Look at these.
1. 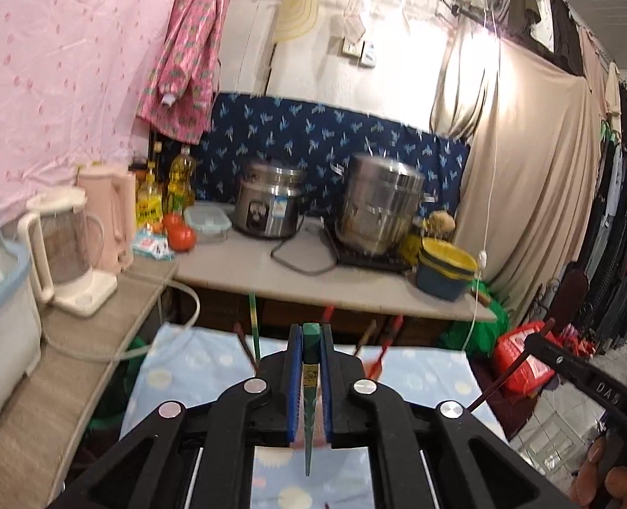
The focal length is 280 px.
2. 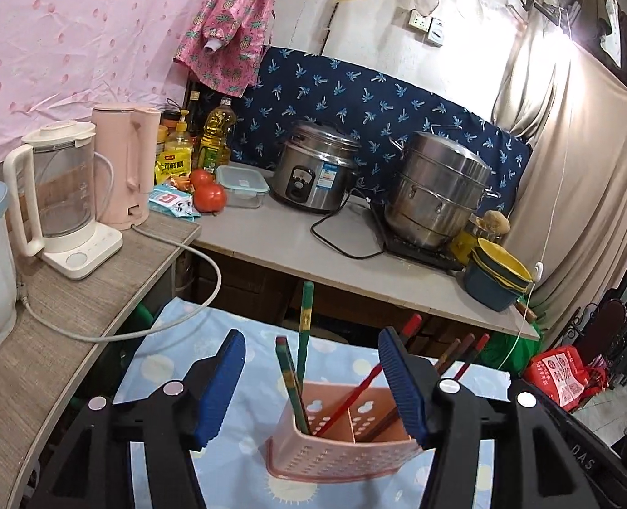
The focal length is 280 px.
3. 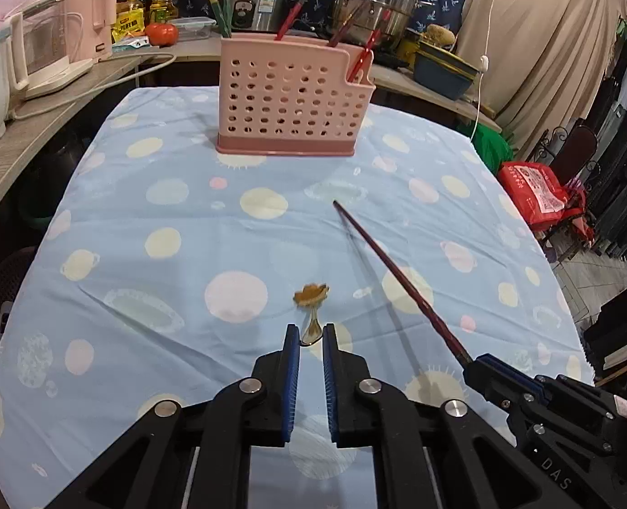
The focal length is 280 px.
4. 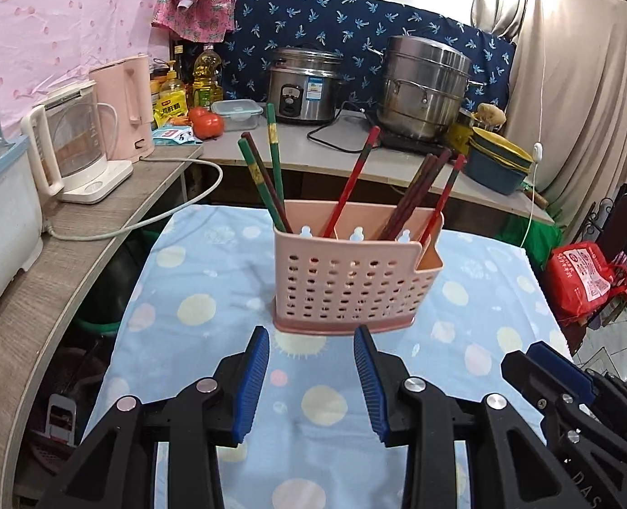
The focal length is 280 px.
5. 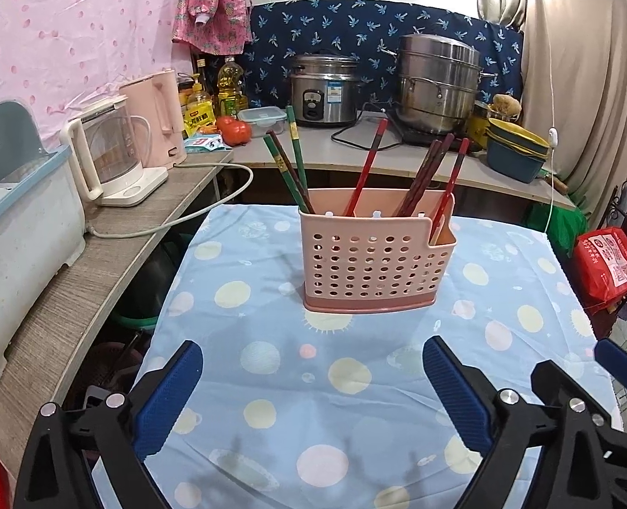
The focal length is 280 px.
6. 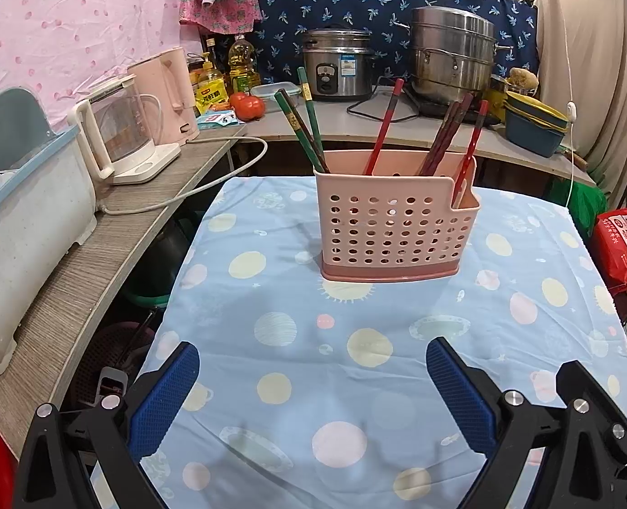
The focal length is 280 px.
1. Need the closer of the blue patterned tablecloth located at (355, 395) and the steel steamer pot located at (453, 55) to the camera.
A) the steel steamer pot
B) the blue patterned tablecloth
B
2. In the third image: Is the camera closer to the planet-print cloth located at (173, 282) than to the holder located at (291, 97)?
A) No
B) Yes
B
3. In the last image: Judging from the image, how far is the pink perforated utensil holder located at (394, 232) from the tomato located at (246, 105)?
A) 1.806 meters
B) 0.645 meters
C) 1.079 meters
B
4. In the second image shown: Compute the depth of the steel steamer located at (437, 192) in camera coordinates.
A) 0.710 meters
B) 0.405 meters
A
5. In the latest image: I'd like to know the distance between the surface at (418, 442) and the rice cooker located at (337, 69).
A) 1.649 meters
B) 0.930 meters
B
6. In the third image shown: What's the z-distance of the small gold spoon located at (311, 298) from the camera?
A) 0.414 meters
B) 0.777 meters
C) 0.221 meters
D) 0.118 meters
C
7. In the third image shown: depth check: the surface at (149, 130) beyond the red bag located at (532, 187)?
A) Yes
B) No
B
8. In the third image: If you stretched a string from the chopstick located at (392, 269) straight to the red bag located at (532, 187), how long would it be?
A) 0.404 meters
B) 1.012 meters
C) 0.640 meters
B
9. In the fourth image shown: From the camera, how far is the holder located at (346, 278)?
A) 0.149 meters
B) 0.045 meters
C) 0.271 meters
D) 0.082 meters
C
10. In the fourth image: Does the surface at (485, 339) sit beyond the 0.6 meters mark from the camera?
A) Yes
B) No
B
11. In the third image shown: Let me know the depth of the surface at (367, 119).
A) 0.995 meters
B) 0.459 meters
B
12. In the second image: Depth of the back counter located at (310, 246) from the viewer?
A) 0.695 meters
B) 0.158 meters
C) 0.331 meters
A
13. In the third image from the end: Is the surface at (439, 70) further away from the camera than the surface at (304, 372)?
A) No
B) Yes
B
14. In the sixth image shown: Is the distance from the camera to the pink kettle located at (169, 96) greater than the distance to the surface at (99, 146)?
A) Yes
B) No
A
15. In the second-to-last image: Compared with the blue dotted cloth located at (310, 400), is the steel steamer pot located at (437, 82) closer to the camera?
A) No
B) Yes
A
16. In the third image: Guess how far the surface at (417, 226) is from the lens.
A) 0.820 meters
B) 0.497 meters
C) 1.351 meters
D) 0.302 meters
D
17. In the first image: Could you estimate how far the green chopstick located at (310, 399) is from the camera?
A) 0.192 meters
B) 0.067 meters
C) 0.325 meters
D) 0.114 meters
D
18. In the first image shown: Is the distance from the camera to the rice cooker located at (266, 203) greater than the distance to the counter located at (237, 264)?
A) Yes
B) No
A
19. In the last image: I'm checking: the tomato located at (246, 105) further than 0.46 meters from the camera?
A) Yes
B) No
A
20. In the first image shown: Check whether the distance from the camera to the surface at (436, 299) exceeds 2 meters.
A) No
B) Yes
A
